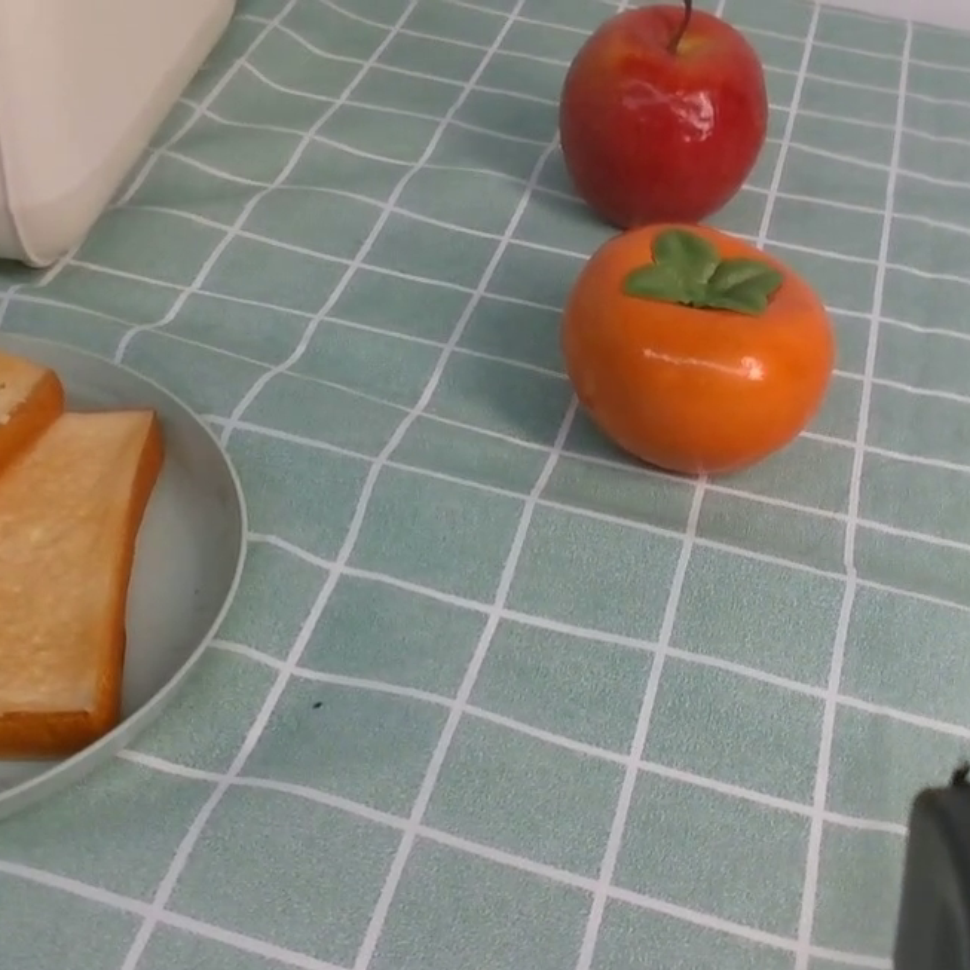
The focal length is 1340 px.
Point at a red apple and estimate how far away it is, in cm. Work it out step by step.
Location: (667, 98)
Edges: (560, 123), (766, 104)
Apparent size = √((766 - 560)² + (123 - 104)²) = 207 px
Actual size ≈ 7.7 cm
Depth = focal length × actual size / apparent size = 1340 × 7.7 / 207 = 49.8 cm
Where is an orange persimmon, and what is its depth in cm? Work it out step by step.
Location: (700, 339)
Edges: (573, 291), (815, 411)
Apparent size = √((815 - 573)² + (411 - 291)²) = 270 px
Actual size ≈ 8.3 cm
Depth = focal length × actual size / apparent size = 1340 × 8.3 / 270 = 41.2 cm
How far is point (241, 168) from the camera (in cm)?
54.8
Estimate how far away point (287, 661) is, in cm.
36.6
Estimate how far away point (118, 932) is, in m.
0.30
